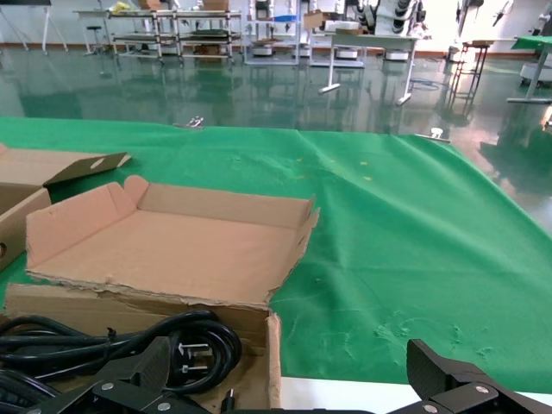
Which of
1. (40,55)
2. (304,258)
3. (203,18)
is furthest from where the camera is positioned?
(40,55)

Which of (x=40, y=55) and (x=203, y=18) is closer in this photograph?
(x=203, y=18)

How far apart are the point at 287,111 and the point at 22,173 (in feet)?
9.026

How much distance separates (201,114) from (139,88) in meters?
1.223

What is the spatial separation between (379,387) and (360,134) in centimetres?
54.3

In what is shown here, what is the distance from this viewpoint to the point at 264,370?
0.262 meters

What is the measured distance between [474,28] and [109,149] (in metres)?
4.411

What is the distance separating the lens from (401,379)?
25.6 cm

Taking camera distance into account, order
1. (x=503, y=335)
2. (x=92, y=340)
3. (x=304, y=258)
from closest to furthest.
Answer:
1. (x=92, y=340)
2. (x=503, y=335)
3. (x=304, y=258)

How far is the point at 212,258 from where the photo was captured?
13.93 inches

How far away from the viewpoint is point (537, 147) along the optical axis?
228.9 centimetres

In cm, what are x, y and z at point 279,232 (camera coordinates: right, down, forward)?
(0.2, 2.9, 41.1)

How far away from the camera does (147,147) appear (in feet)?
2.124

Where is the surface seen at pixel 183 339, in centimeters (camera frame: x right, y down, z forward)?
(-7.4, 10.3, 26.5)

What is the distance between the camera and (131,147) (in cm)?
64.4

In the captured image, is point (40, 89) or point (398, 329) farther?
point (40, 89)

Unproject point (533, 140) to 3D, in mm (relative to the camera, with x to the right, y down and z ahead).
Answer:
(1839, -492, 2402)

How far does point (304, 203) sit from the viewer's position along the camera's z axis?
0.439 m

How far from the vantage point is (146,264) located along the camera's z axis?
1.097 ft

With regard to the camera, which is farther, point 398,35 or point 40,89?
point 40,89

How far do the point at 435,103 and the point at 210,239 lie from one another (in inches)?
128.14

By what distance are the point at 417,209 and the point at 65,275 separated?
42.1 centimetres

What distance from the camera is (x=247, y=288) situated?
0.309 meters
